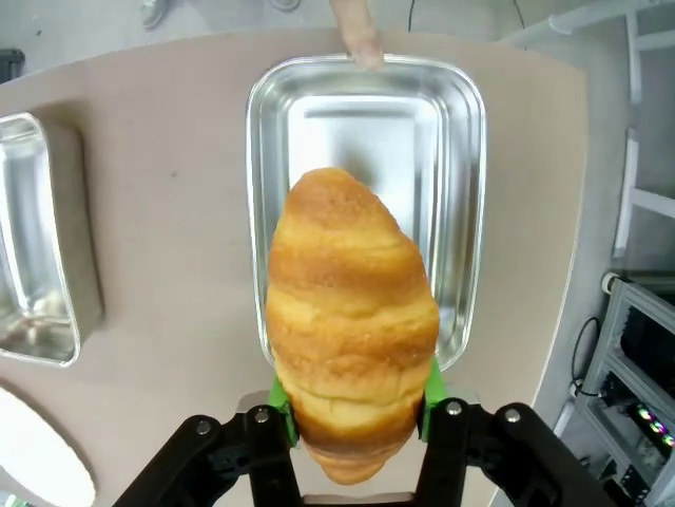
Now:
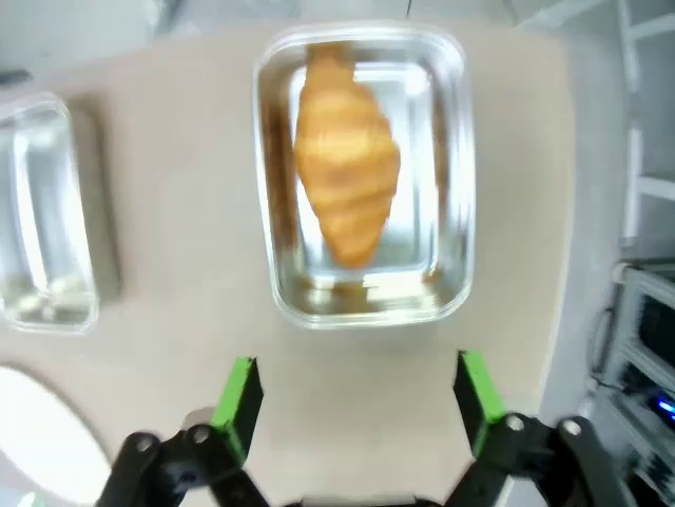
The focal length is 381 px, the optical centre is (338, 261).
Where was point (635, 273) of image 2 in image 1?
[623, 284]
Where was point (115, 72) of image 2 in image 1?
[97, 80]
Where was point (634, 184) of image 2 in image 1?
[627, 196]
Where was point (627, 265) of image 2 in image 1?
[614, 276]
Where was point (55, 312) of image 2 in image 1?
[38, 332]
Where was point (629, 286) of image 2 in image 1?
[615, 297]
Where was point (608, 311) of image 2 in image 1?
[592, 319]
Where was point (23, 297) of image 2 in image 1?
[7, 318]
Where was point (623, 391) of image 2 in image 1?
[603, 399]
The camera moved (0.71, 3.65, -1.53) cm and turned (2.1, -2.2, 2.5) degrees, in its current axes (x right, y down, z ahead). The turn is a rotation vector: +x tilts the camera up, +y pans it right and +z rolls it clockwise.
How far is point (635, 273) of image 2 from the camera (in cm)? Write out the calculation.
Same point in image 1: (623, 284)
Lens distortion: too large to triangulate
Depth ≈ 110.5 cm
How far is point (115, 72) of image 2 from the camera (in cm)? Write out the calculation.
Same point in image 1: (97, 80)
Lens distortion: too large to triangulate
Depth ≈ 24.5 cm
